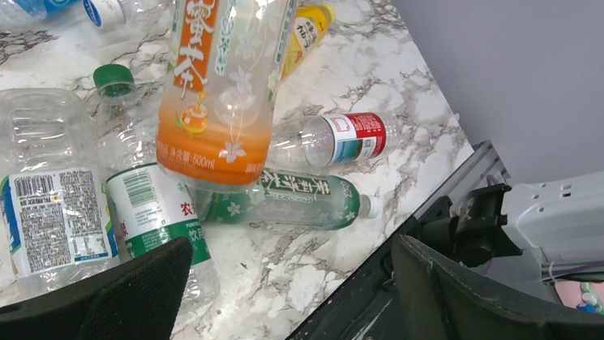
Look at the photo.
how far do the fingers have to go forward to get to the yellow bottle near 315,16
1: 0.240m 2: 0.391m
2
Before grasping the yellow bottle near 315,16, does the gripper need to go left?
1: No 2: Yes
1
